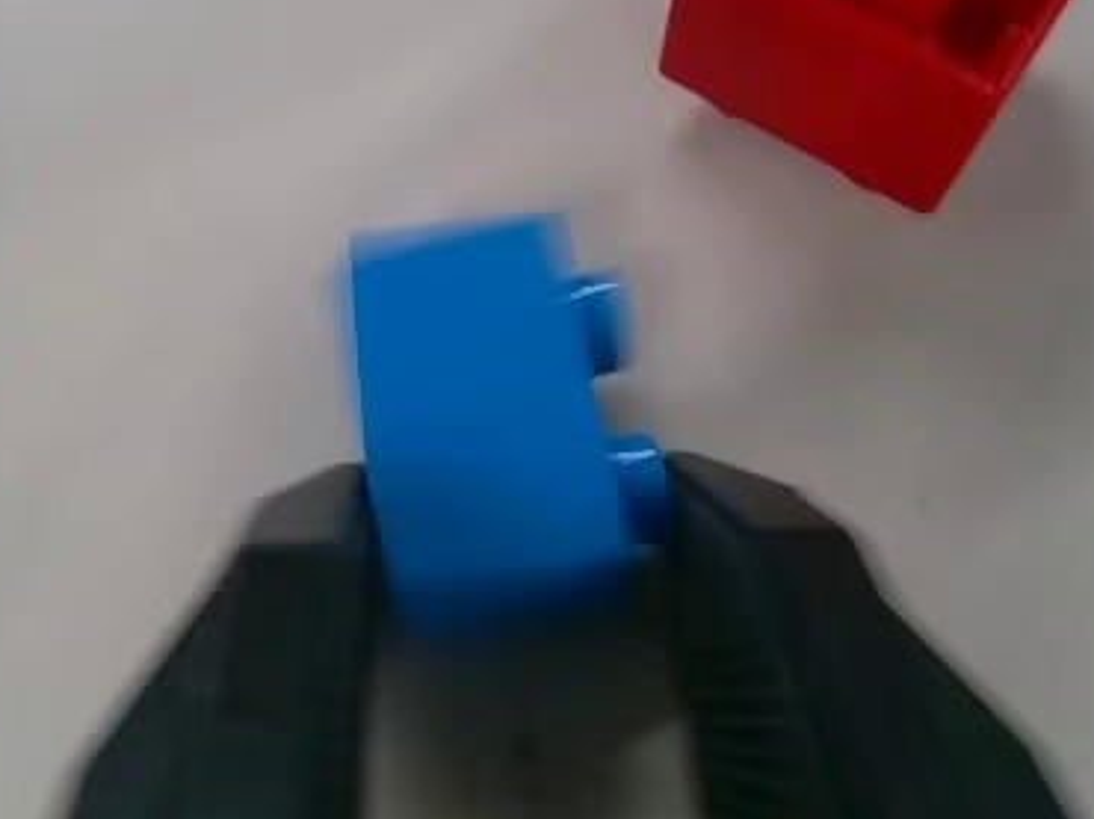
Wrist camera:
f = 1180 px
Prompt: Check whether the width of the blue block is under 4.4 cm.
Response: yes

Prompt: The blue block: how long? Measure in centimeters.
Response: ~3.4 cm

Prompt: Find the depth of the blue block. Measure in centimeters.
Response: ~9.4 cm

